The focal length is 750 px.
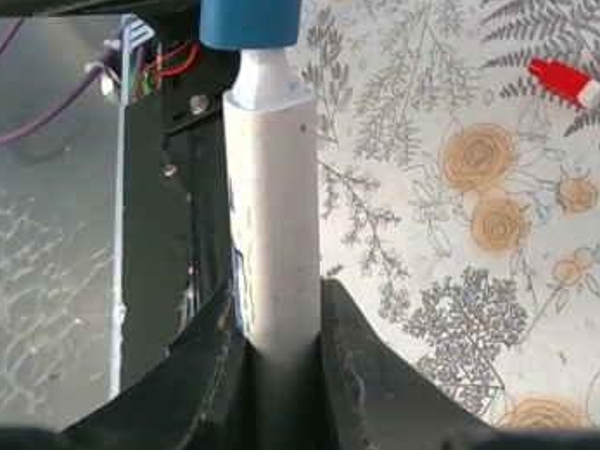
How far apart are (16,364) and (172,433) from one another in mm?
483

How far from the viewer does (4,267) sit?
1.861ft

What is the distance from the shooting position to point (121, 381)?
45.6 cm

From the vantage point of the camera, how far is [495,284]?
0.358 metres

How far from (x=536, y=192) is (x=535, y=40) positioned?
91 millimetres

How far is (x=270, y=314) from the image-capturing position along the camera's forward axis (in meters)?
0.104

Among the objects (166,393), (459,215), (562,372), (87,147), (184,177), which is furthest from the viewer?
(87,147)

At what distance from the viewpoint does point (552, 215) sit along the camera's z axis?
355 mm

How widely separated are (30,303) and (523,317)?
350 mm

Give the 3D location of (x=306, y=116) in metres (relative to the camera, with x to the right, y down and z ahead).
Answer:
(0.001, -0.014, 0.096)

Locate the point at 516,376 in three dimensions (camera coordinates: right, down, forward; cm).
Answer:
(9.6, 6.7, 33.6)

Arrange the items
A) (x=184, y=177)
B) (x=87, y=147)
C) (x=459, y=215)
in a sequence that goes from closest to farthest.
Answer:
(x=459, y=215), (x=184, y=177), (x=87, y=147)

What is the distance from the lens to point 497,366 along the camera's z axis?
0.342 meters

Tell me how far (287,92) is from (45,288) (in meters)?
0.475

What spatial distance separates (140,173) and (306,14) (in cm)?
15.9

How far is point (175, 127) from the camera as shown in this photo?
20.32 inches

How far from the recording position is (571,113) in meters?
0.371

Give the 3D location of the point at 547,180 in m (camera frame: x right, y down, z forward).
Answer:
(0.120, -0.022, 0.364)

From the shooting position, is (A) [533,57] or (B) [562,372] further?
(A) [533,57]

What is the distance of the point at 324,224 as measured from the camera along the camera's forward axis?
16.75 inches

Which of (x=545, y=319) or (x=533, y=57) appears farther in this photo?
(x=533, y=57)

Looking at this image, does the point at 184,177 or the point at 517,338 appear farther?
the point at 184,177

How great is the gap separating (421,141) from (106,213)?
0.779 feet
